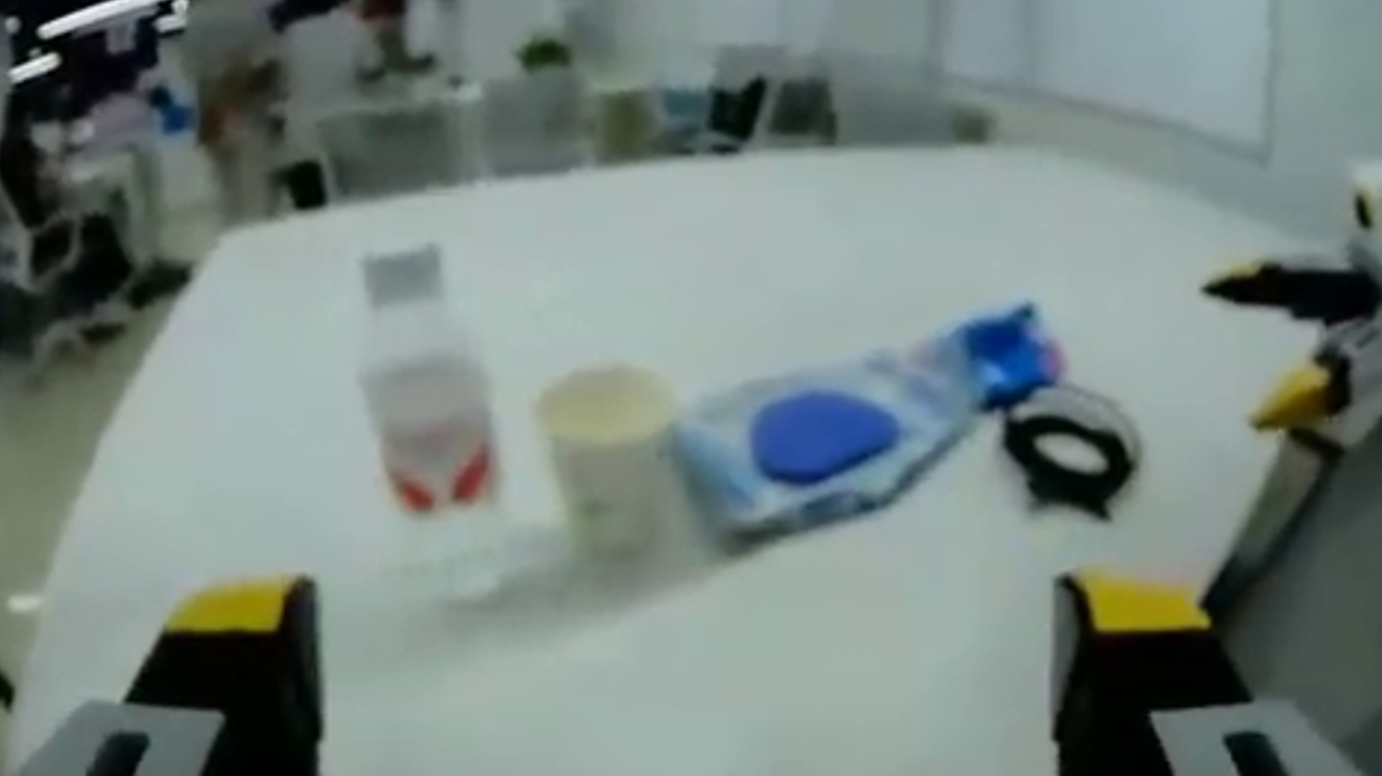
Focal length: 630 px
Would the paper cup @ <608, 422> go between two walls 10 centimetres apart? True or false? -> True.
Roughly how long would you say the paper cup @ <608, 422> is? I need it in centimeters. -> 10.3
